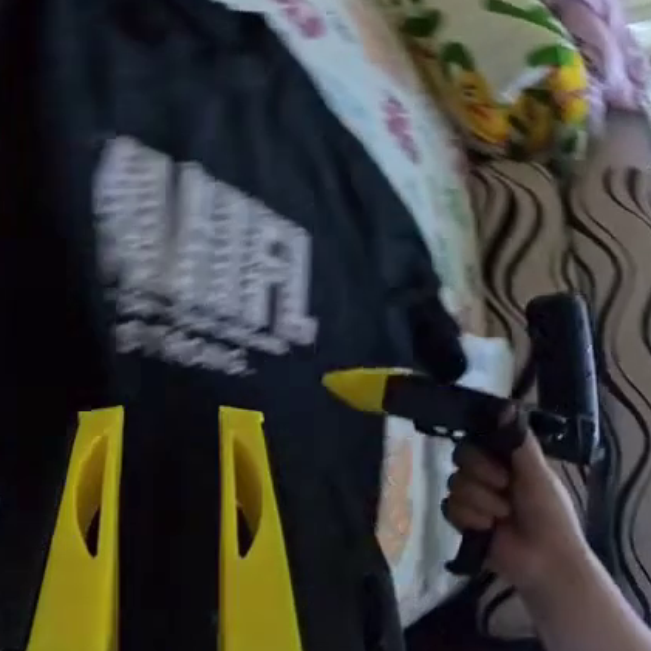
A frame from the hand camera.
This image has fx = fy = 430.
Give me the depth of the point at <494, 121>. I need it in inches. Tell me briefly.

In camera coordinates, the point at <494, 121> has a depth of 37.7 inches.

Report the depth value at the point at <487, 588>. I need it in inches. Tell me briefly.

In camera coordinates, the point at <487, 588> has a depth of 31.3 inches.

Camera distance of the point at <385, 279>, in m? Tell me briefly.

The camera is separated from the point at <385, 279> by 0.510 meters.

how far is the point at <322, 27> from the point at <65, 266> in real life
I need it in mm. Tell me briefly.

The distance of the point at <65, 266> from the point at <322, 27> is about 549 millimeters.

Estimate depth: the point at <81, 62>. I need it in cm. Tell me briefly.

Relative to the camera, the point at <81, 62> sits at a depth of 23.6 centimeters.

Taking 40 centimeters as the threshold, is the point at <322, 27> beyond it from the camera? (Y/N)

Y.

